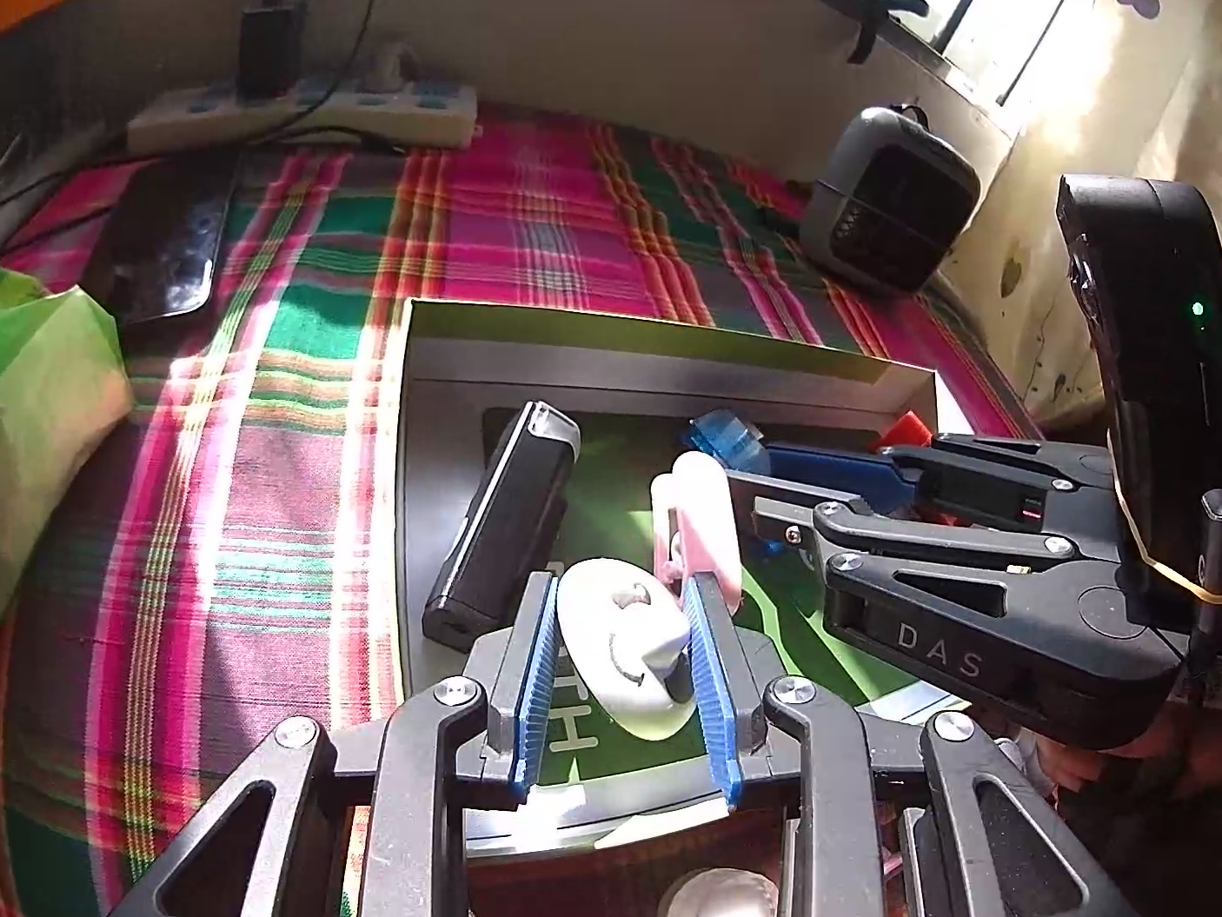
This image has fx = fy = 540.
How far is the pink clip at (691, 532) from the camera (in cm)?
15.3
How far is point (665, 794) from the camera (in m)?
0.117
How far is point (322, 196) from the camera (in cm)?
22.3
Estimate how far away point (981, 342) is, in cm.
42.9
